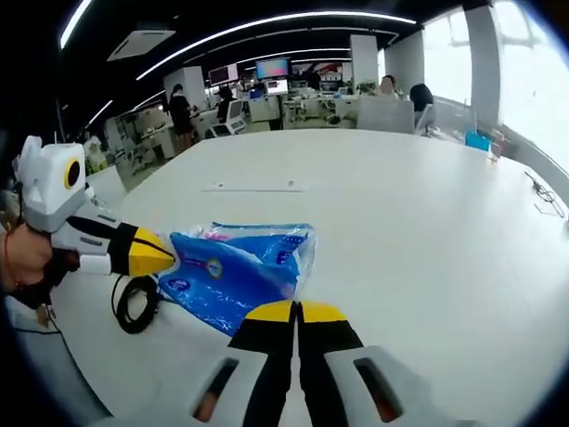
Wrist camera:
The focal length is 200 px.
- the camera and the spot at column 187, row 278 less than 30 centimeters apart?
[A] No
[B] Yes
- [B] Yes
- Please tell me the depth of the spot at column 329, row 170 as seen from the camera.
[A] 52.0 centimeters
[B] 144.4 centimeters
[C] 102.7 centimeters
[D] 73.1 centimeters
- [A] 52.0 centimeters
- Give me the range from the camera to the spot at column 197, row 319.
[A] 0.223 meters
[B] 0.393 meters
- [A] 0.223 meters
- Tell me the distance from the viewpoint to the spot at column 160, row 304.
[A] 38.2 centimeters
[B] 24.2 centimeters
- [B] 24.2 centimeters
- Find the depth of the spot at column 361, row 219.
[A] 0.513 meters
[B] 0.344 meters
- [B] 0.344 meters
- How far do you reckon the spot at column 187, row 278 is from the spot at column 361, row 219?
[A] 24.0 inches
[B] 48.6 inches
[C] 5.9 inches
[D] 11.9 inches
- [D] 11.9 inches
